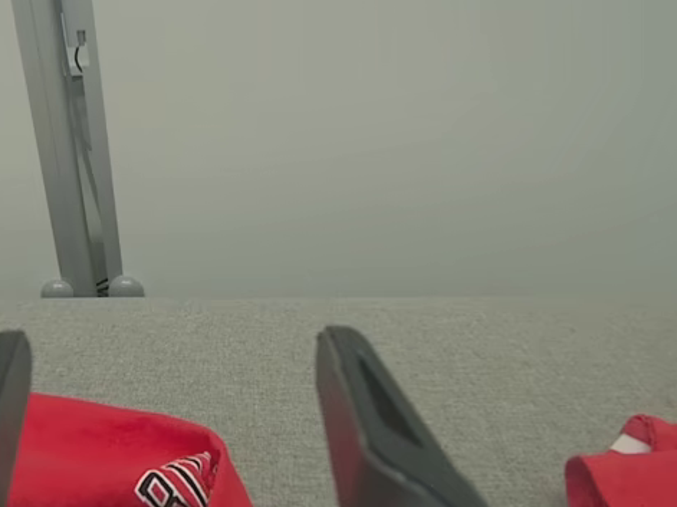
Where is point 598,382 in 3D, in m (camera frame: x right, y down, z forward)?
(0.124, 0.064, 0.392)

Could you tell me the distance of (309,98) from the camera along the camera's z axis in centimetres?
67.0

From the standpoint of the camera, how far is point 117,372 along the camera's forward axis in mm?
364

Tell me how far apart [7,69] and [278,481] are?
51.4cm

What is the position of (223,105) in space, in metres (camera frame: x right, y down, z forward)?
(-0.108, -0.141, 0.669)

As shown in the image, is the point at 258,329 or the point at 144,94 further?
the point at 144,94

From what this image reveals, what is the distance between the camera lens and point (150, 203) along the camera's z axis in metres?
0.712

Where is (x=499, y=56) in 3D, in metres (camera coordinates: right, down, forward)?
(0.136, -0.172, 0.662)

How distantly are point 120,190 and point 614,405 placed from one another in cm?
49.9

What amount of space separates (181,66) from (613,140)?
393 mm

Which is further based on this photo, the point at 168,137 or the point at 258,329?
the point at 168,137

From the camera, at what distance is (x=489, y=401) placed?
366 mm

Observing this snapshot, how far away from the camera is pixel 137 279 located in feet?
2.472

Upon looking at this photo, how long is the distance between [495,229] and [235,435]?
473 millimetres

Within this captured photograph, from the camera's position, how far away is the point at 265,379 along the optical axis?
0.367m

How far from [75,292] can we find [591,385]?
21.39 inches

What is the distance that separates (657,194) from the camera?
0.728 metres

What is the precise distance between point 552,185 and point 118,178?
414 millimetres

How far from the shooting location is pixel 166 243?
0.735 m

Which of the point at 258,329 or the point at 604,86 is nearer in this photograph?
the point at 258,329

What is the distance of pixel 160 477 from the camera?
0.200 m
